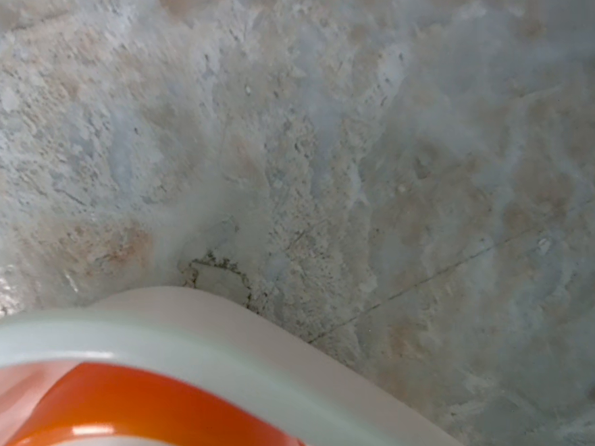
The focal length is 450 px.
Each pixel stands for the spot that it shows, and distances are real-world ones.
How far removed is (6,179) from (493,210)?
0.127 m

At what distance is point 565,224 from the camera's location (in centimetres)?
13.1

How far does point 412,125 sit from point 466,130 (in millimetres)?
13

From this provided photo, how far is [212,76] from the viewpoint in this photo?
0.376 feet

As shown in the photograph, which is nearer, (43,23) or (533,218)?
(43,23)

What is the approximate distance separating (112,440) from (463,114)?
106 mm

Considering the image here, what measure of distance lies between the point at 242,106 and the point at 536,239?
8.3 cm

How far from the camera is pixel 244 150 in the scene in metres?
0.118

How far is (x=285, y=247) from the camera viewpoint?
122mm

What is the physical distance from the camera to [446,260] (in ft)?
0.423

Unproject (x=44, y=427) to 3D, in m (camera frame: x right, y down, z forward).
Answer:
(-0.040, 0.030, 0.064)

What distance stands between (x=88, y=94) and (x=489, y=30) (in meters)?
0.097

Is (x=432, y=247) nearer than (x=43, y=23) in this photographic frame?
No

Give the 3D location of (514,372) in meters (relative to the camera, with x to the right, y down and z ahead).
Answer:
(0.061, 0.040, 0.135)

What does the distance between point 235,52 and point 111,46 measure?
0.097ft

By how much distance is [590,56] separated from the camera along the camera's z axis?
0.413 feet

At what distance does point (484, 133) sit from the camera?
0.412 feet

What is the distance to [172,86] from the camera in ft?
0.374

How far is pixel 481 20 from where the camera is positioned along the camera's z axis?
0.398 ft

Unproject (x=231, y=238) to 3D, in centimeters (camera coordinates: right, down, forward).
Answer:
(-1.8, 0.4, 12.0)
